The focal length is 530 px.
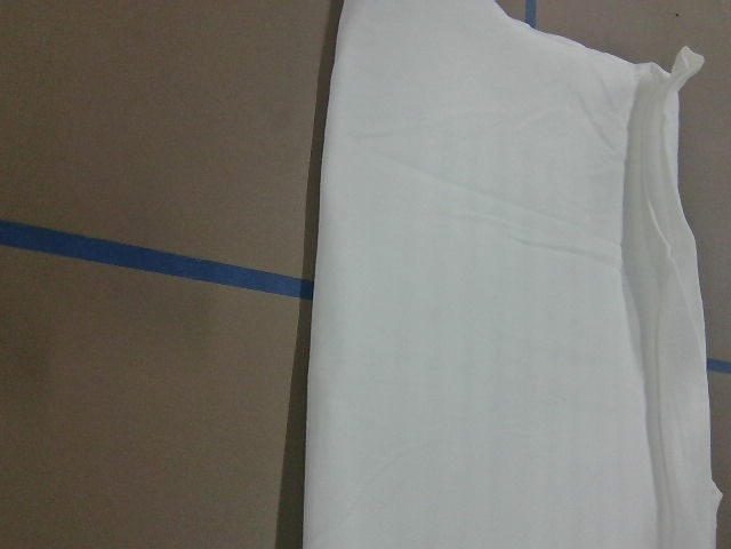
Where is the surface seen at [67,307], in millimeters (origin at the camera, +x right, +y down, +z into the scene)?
(-122, 12, 217)

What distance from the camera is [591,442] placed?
1.129ft

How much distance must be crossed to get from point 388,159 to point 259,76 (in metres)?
0.081

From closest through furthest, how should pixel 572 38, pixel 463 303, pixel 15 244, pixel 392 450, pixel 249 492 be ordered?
1. pixel 15 244
2. pixel 249 492
3. pixel 392 450
4. pixel 463 303
5. pixel 572 38

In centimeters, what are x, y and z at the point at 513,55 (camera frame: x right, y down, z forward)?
(10.0, -15.1, 36.2)

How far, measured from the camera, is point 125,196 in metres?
0.235

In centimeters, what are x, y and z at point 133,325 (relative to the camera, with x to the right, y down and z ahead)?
(-10.0, 2.0, 22.8)

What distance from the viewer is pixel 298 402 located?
25.8 cm

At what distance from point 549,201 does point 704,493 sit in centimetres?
24.8

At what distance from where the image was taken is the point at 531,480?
31.5 cm

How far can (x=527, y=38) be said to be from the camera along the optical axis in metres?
0.369

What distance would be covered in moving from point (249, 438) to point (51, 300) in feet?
0.336

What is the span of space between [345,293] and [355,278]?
0.010 m

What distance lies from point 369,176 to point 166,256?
0.377 ft

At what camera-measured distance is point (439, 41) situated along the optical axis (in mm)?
333

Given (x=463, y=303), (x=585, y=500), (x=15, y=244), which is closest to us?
(x=15, y=244)

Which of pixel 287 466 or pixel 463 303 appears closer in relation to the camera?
pixel 287 466

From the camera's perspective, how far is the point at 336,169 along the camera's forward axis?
28.1 centimetres

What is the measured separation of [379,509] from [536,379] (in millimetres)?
129

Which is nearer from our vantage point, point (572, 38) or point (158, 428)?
point (158, 428)

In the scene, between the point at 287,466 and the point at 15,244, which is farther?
the point at 287,466

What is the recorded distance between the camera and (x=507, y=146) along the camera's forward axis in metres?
0.348

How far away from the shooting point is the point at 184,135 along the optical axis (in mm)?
251
